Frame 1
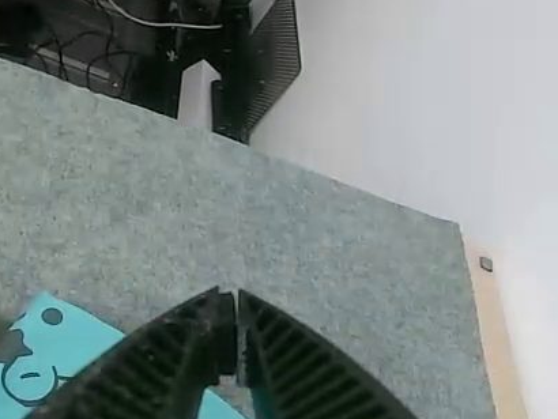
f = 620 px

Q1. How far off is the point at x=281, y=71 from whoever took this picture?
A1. Around 1173 millimeters

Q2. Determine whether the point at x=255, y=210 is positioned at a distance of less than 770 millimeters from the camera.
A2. Yes

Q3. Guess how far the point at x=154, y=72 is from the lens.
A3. Around 1423 millimeters

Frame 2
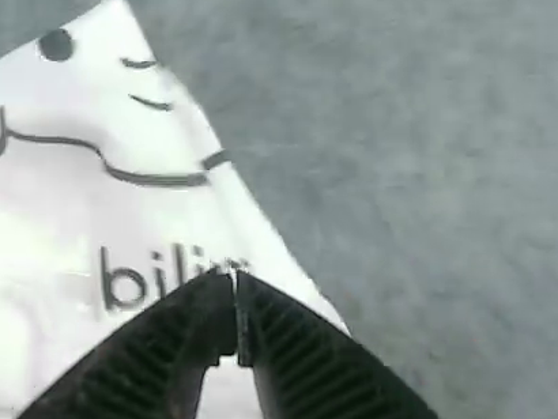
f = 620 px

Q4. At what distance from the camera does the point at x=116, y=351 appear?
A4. Around 104 millimeters

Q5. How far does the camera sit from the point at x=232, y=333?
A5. Around 128 millimeters

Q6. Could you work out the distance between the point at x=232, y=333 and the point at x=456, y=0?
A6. Around 165 millimeters

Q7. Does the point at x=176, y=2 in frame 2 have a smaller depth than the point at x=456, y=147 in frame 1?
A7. Yes

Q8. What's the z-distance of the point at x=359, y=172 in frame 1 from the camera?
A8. Around 867 millimeters

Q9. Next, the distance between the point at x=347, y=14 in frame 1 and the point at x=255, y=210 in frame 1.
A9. Around 616 millimeters

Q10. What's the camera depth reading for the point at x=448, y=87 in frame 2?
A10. Around 234 millimeters

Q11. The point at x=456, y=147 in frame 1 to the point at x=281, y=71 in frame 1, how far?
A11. Around 546 millimeters

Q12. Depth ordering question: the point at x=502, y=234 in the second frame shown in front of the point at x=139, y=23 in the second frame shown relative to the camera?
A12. No

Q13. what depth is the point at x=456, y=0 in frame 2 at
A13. Around 232 millimeters

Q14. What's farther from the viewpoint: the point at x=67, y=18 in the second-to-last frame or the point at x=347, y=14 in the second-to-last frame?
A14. The point at x=67, y=18 in the second-to-last frame

